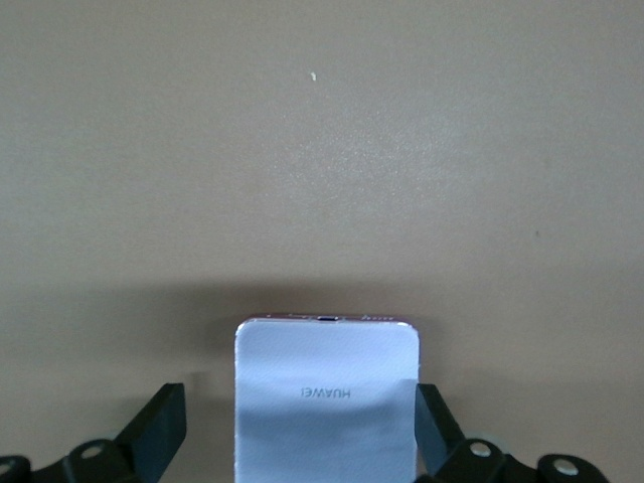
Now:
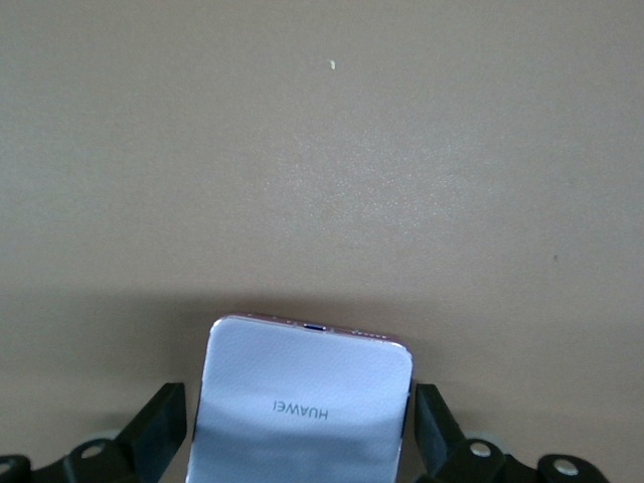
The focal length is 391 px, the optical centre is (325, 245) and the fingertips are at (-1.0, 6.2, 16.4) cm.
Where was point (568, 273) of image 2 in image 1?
[549, 246]
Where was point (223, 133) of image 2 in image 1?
[220, 152]
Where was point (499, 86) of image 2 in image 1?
[471, 78]
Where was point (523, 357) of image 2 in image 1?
[516, 326]
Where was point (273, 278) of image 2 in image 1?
[283, 279]
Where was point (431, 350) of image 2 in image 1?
[433, 325]
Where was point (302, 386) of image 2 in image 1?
[324, 372]
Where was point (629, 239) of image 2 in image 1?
[603, 209]
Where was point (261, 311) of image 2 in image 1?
[276, 308]
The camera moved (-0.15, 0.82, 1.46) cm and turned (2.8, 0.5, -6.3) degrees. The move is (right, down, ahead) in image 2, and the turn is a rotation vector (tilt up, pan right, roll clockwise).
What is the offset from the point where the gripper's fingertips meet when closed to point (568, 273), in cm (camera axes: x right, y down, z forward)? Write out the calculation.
Same point in image 1: (549, 246)
Lens distortion: small
Without the rotation = (549, 246) rotated by (-2.8, -0.5, 6.3) degrees = (543, 289)
Parallax in x = 543 - 568 = -25 px
Pixels from centre = 543 - 325 = 218 px
Depth = (focal length * move right - pixels from centre * move ahead) / parallax = (391 * (-0.15) - 218 * 1.46) / (-25) = (-58.65 - 318.28) / (-25) = -376.93 / (-25) = 15.1 cm
Right of the camera = (x - centre x) * depth / focal length = (568 - 325) * 15.1 / 391 = 9.4 cm
Down from the camera = (y - centre y) * depth / focal length = (273 - 245) * 15.1 / 391 = 1.1 cm
Offset = (right, down, depth) - fingertips = (9.4, 1.1, 15.1) - (-1.0, 6.2, 16.4) = (10.4, -5.1, -1.3) cm
Would closing now pinch that exact spot? no
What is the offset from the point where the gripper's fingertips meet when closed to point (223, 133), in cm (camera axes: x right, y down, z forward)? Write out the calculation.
Same point in image 1: (220, 152)
Lens distortion: small
Without the rotation = (220, 152) rotated by (-2.8, -0.5, 6.3) degrees = (227, 161)
Parallax in y = 161 - 133 = 28 px
Pixels from centre = 161 - 245 = -84 px
Depth = (focal length * move down - pixels from centre * move ahead) / parallax = (391 * 0.82 - (-84) * 1.46) / 28 = (320.62 - (-122.64)) / 28 = 443.26 / 28 = 15.8 cm
Right of the camera = (x - centre x) * depth / focal length = (223 - 325) * 15.8 / 391 = -4.1 cm
Down from the camera = (y - centre y) * depth / focal length = (133 - 245) * 15.8 / 391 = -4.5 cm
Offset = (right, down, depth) - fingertips = (-4.1, -4.5, 15.8) - (-1.0, 6.2, 16.4) = (-3.1, -10.7, -0.6) cm
Would closing now pinch that exact spot? no
